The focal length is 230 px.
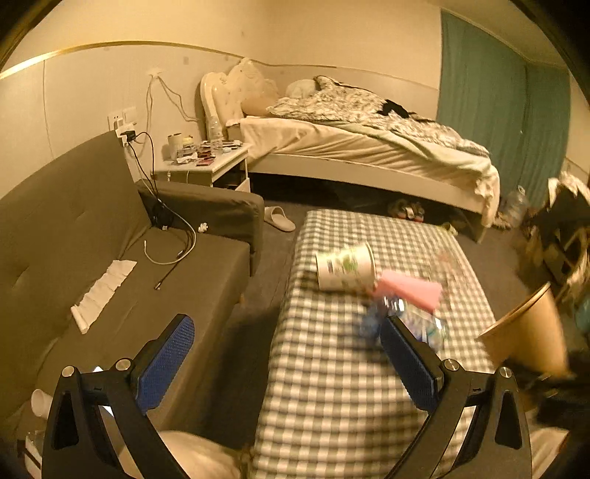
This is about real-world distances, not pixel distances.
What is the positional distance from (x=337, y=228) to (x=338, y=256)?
0.17m

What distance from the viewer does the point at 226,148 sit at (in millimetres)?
1086

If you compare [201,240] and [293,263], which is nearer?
[293,263]

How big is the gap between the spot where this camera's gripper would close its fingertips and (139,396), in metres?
0.09

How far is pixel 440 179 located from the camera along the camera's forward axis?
114.0 centimetres

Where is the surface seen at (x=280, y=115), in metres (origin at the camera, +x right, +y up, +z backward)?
(-0.038, 0.902, -1.288)

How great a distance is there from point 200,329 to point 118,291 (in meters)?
0.32

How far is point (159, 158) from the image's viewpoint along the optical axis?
99.1cm

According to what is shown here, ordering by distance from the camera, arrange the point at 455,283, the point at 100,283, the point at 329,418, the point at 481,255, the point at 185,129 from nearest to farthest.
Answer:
the point at 329,418
the point at 455,283
the point at 100,283
the point at 185,129
the point at 481,255

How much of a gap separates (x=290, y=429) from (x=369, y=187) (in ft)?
5.28

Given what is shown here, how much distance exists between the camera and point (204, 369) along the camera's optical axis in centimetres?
50.3

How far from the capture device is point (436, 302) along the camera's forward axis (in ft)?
0.83

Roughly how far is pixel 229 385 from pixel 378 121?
1.60m

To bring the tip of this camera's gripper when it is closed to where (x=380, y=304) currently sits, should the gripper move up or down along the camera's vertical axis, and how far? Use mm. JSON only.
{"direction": "down", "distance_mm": 25}

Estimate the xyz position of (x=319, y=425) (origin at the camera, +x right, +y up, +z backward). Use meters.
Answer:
(0.035, -0.187, -0.194)

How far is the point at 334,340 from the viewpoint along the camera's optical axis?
280mm

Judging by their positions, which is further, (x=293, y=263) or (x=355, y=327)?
(x=293, y=263)

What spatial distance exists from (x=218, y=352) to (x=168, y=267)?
0.35m

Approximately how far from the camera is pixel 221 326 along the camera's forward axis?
60.6 centimetres

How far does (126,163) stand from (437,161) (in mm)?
1592

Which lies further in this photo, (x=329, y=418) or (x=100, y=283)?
(x=100, y=283)

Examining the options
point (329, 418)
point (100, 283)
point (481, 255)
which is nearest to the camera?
point (329, 418)

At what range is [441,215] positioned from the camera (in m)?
1.48

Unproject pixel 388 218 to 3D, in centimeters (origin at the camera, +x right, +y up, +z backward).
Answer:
(25.5, 8.8, -52.6)

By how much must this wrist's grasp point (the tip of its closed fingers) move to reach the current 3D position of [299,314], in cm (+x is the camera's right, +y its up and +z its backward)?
(1.8, -5.0, -17.9)

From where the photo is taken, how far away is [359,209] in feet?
5.20

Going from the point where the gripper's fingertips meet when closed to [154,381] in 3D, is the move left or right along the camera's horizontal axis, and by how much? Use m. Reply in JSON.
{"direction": "left", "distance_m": 0.051}
